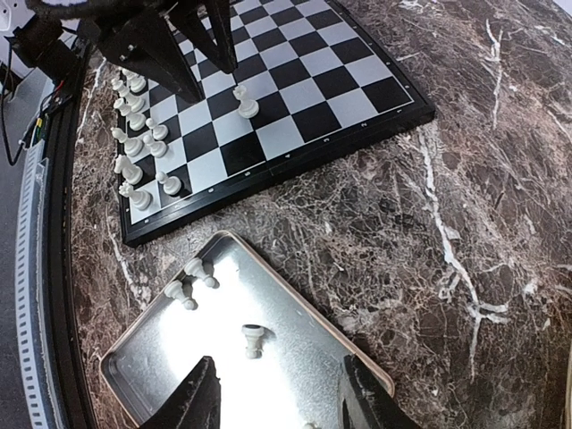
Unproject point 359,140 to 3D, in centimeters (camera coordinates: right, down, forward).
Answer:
(6.1, -5.6, 22.0)

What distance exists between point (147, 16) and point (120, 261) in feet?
0.680

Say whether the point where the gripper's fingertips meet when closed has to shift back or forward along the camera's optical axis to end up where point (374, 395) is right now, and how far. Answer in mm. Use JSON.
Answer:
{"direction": "back", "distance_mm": 27}

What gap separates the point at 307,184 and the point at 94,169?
25.1 centimetres

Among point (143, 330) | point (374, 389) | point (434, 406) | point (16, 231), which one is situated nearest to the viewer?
point (374, 389)

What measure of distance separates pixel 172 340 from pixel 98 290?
3.90 inches

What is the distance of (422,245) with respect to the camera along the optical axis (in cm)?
19.5

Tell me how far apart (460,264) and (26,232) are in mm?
477

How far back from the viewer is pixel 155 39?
0.498ft

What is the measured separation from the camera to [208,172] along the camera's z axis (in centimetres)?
24.2

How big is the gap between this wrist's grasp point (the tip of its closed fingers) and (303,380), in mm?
108

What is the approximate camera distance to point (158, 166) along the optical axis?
25.9 centimetres

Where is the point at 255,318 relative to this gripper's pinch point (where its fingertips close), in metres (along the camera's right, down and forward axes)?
(-0.016, 0.021, 0.113)

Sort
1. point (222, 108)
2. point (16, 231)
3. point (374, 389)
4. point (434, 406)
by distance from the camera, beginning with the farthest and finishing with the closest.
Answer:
point (16, 231) → point (222, 108) → point (434, 406) → point (374, 389)

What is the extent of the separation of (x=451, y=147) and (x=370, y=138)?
0.068 meters

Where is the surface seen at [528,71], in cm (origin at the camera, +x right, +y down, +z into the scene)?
(25.4, -14.5, 21.4)

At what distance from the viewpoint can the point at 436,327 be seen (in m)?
0.174

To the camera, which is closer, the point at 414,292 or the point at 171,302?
the point at 414,292

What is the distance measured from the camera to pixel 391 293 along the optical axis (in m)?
0.190

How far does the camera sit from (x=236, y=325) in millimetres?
208

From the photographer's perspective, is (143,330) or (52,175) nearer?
(143,330)

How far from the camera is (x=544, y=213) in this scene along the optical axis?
17.4 centimetres

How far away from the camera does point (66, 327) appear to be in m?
0.248

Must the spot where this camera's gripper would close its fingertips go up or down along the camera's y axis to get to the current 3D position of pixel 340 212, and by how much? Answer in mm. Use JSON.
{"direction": "up", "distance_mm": 54}

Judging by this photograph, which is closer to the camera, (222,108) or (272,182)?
(272,182)

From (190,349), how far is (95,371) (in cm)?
11.4

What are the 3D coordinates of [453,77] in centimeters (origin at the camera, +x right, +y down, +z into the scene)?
(16.4, -12.8, 23.3)
